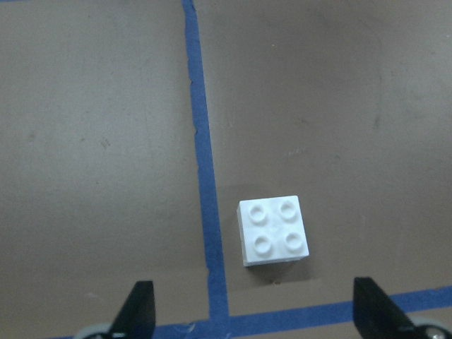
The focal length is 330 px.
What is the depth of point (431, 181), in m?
0.201
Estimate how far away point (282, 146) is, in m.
0.206
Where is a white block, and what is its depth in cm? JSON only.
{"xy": [270, 222], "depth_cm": 17.0}
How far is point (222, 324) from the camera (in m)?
0.169
